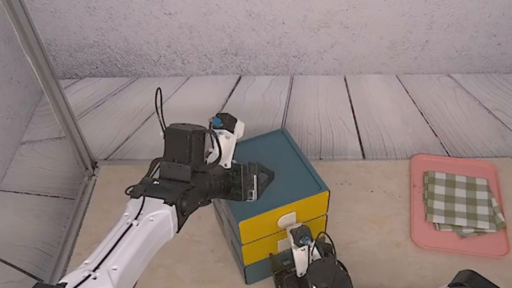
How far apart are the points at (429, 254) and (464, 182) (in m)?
0.230
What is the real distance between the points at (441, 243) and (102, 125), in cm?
88.0
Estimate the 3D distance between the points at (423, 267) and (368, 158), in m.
0.364
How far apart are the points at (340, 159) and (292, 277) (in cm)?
51.4
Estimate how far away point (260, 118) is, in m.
1.173
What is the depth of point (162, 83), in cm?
109.5
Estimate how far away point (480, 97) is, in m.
1.128
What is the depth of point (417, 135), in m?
1.215
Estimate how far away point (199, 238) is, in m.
1.093
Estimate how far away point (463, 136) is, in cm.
121.9
